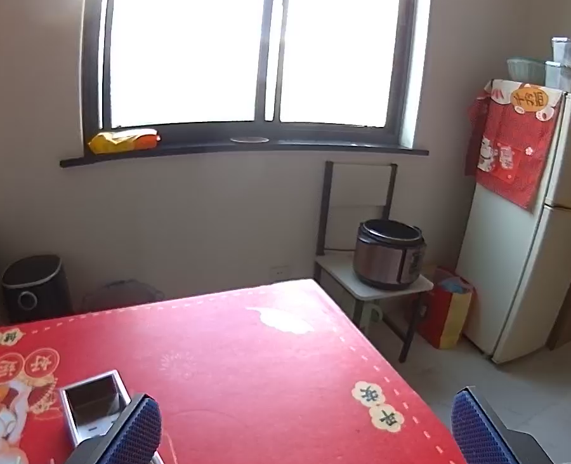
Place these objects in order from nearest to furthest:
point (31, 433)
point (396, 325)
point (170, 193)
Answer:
point (31, 433), point (170, 193), point (396, 325)

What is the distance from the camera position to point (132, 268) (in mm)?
1435

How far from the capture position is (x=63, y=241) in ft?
4.23

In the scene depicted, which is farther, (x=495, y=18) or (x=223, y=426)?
(x=495, y=18)

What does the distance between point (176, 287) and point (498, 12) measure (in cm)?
208.3

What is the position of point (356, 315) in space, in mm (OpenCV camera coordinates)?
(279, 325, 1505)

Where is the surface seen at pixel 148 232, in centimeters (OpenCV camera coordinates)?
(-51.6, -0.9, 141.7)

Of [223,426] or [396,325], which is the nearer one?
[223,426]

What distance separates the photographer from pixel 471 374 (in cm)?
162.0

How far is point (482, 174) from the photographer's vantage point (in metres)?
1.71

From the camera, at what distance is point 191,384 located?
0.56 metres

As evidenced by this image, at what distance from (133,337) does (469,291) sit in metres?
1.61

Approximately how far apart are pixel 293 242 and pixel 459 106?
1.06 metres

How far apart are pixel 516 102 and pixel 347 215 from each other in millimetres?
952

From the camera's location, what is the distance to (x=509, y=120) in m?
1.52

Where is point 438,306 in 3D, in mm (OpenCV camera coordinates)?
(754, 350, 1799)

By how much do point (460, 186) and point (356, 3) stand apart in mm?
1067

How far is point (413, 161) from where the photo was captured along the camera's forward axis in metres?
1.76

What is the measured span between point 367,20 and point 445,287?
1329 mm

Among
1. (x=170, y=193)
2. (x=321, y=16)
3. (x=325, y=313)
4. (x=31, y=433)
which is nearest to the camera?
(x=31, y=433)

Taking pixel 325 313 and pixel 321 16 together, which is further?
pixel 321 16

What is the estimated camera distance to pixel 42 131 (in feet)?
3.75

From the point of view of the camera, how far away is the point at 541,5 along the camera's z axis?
1.66m
